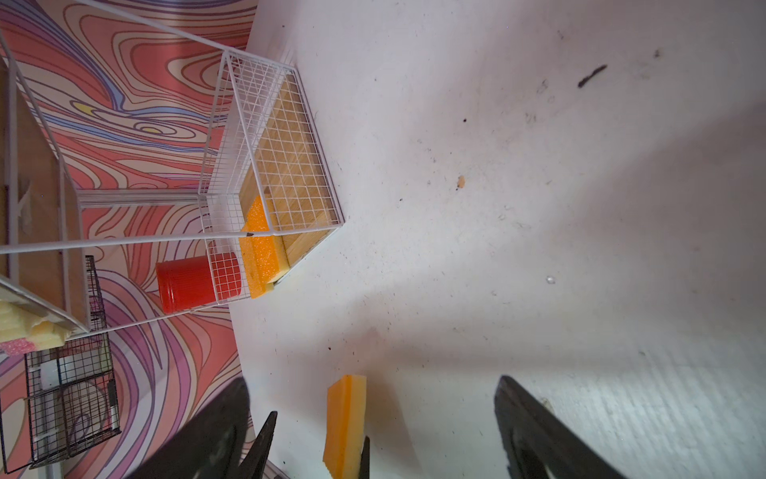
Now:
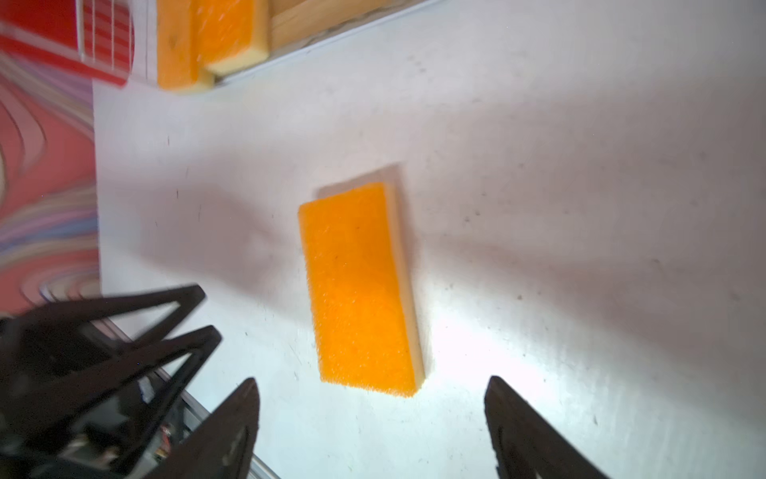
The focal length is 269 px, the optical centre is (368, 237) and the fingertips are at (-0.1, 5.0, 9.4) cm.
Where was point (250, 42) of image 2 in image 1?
[279, 269]
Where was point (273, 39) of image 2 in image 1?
[289, 259]
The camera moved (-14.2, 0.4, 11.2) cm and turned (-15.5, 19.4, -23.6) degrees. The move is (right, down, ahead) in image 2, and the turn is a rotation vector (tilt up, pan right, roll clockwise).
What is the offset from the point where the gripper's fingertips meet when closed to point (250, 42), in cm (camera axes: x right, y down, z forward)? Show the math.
Match in image 1: (279, 269)
Lens distortion: small, but non-square pixels can throw off triangulation
Depth ~ 19.5 cm
Right of the camera ~ -8.5 cm
Down from the camera ~ -13.3 cm
Offset = (right, down, depth) - fingertips = (-8.5, -13.3, 19.5) - (-0.1, 5.0, 9.4) = (-8.4, -18.3, 10.1) cm
Between the fingers? no
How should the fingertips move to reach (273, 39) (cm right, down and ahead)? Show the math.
Match in image 1: (289, 259)
Lens distortion: small
Without the rotation = (289, 259) rotated by (15.5, -19.4, 23.6) degrees = (185, 121)
Disparity in x = 185 - 273 = -88 px
Pixels from centre = 185 - 368 = -183 px
Depth = (focal length * move right - pixels from centre * move ahead) / disparity = (269 * (-14.2) - (-183) * 11.2) / (-88) = (-3819.8 - (-2049.6)) / (-88) = -1770.2 / (-88) = 20.1 cm
Right of the camera ~ -7.0 cm
Down from the camera ~ -14.0 cm
Offset = (right, down, depth) - fingertips = (-7.0, -14.0, 20.1) - (-0.1, 5.0, 9.4) = (-6.9, -19.0, 10.7) cm
Between the fingers? no
